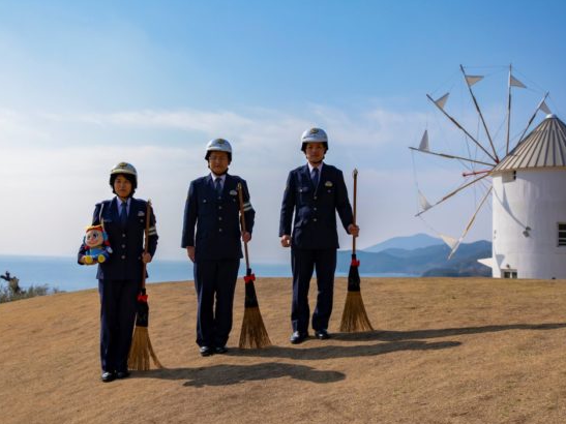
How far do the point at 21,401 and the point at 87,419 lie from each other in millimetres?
1670

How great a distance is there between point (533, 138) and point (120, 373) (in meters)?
23.4

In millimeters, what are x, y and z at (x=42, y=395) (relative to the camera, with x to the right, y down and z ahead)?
(-2679, 2049, 7350)

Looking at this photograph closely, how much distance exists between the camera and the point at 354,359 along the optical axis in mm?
6667

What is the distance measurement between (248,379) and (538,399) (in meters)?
2.65

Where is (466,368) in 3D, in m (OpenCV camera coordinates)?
(1.61, 1.38, 5.85)

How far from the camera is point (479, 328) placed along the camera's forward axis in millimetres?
7649

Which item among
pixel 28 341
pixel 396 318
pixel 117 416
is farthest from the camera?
pixel 28 341

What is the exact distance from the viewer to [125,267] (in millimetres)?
7169

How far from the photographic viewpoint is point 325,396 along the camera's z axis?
18.3ft

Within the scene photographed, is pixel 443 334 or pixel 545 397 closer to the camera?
pixel 545 397

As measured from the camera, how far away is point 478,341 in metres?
6.84

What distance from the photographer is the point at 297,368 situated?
655cm

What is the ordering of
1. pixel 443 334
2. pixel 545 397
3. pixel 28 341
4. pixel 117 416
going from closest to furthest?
pixel 545 397 → pixel 117 416 → pixel 443 334 → pixel 28 341

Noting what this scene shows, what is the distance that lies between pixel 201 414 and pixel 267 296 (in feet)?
21.7

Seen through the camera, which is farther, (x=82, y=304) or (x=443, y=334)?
(x=82, y=304)

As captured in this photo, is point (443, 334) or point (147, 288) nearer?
point (443, 334)

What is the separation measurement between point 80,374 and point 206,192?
2709mm

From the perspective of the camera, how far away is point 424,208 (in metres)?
35.8

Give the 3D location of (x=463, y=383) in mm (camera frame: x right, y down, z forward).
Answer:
(1472, 1401, 5429)

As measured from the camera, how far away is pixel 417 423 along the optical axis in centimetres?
476

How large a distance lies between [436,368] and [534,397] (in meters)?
1.12

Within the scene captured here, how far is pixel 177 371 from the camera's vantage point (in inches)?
280
